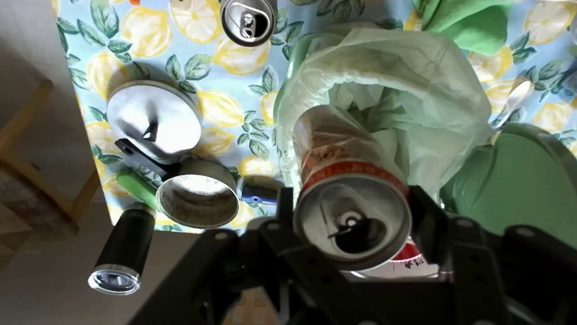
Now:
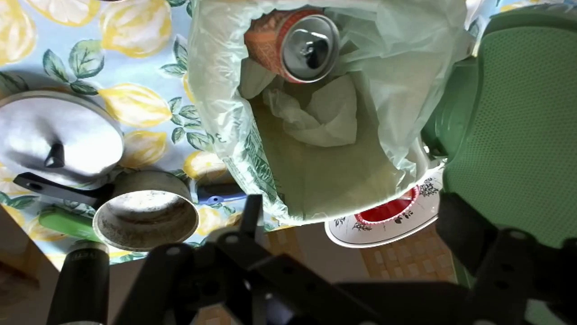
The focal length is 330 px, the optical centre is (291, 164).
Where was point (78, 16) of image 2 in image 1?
[203, 37]
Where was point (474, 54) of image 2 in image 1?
[492, 143]
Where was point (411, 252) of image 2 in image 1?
hidden
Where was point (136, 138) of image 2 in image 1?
[210, 133]
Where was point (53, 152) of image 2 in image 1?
[151, 129]
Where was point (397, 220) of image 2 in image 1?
[407, 265]
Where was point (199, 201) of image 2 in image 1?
[242, 197]
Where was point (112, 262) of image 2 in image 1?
[155, 227]
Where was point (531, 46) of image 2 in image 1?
[525, 152]
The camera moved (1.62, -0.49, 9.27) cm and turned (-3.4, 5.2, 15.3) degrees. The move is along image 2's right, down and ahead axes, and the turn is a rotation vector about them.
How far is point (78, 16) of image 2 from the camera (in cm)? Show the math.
Match in image 1: (203, 37)
Lens distortion: small
Without the rotation = (203, 37) rotated by (3.4, -5.2, -15.3) degrees = (133, 43)
Disparity in x = 133 - 78 = 55 px
Pixels from centre = 133 - 291 = -158 px
Depth = (focal length * move right - pixels from centre * move ahead) / disparity = (330 * 1.62 - (-158) * 9.27) / 55 = (534.6 - (-1464.66)) / 55 = 1999.26 / 55 = 36.4 cm
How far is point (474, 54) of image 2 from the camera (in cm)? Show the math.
Match in image 1: (492, 143)
Lens distortion: small
Without the rotation = (492, 143) rotated by (3.4, -5.2, -15.3) degrees = (441, 78)
Disparity in x = 441 - 474 = -33 px
Pixels from centre = 441 - 291 = 150 px
Depth = (focal length * move right - pixels from centre * move ahead) / disparity = (330 * 1.62 - 150 * 9.27) / (-33) = (534.6 - 1390.5) / (-33) = -855.9 / (-33) = 25.9 cm
